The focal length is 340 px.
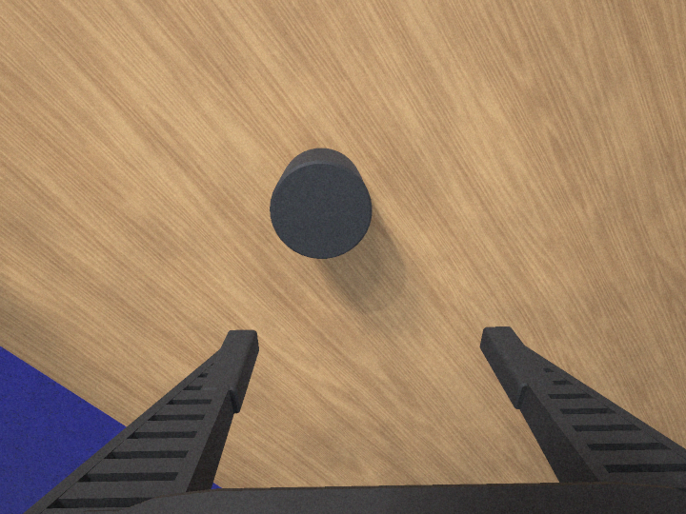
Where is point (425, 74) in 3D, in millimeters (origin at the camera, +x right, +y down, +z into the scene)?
(44, -98, 185)

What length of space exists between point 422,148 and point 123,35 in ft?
0.544

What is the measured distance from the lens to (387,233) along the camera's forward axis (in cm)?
22.2

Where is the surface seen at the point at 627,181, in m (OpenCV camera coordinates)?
(0.179, -0.048, 0.216)

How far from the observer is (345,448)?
306mm

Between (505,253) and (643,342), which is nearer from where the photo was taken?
(505,253)

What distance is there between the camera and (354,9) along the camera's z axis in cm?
17.1

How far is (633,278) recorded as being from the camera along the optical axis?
0.807 ft

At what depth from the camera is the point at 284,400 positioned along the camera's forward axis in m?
0.278

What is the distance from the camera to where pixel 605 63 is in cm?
18.7

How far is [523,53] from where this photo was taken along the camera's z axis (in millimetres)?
183

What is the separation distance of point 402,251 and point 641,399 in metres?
0.264

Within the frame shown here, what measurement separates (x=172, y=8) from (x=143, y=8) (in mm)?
14

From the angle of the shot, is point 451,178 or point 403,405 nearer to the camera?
point 451,178

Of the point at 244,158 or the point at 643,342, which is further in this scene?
the point at 643,342

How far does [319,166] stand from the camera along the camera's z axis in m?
0.156

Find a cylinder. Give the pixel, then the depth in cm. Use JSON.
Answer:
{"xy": [320, 205], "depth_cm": 16.3}

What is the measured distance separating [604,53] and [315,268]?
0.667 ft
